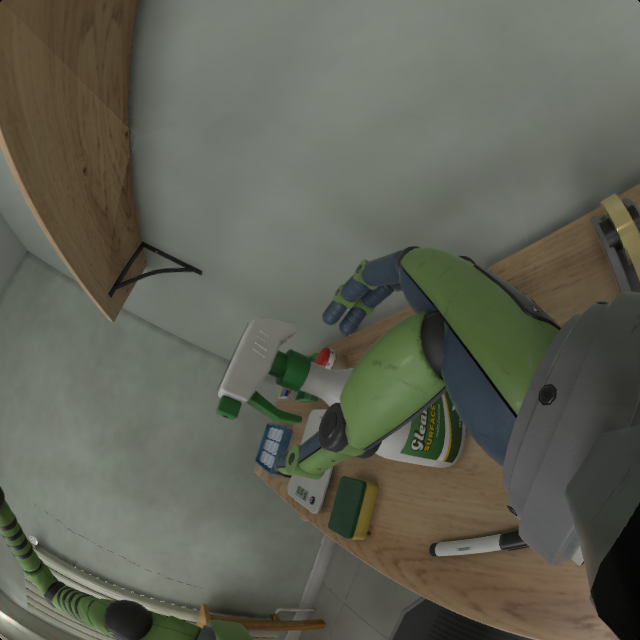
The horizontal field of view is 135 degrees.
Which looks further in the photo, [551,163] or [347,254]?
[347,254]

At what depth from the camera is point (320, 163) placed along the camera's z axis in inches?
12.02

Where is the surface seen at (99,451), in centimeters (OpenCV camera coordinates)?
(-114.5, 68.3, 96.4)

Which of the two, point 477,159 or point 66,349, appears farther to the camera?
point 66,349

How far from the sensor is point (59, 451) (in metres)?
0.838

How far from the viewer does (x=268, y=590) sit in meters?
1.054

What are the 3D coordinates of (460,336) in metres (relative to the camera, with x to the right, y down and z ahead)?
(0.037, 0.004, 0.065)

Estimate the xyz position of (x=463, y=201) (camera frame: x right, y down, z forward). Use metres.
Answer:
(0.182, -0.150, 0.288)

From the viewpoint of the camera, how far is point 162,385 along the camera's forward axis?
4.074 ft

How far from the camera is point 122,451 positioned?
3.374 ft

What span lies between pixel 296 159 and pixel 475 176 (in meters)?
0.223

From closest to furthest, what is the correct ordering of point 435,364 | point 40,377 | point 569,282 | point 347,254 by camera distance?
point 435,364 < point 569,282 < point 347,254 < point 40,377

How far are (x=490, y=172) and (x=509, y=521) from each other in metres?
0.371

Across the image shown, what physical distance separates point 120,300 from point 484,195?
81.1 centimetres

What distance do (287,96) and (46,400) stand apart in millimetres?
1717

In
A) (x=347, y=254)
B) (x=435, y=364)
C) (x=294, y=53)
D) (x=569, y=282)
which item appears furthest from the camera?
(x=347, y=254)

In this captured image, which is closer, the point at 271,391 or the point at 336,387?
the point at 336,387

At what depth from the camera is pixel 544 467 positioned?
0.096ft

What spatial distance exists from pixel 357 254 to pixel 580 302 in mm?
340

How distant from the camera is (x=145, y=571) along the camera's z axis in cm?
80.8

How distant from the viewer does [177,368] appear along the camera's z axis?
1.306m

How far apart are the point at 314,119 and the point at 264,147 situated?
0.268 feet

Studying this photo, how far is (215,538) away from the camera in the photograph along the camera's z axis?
107.8 cm
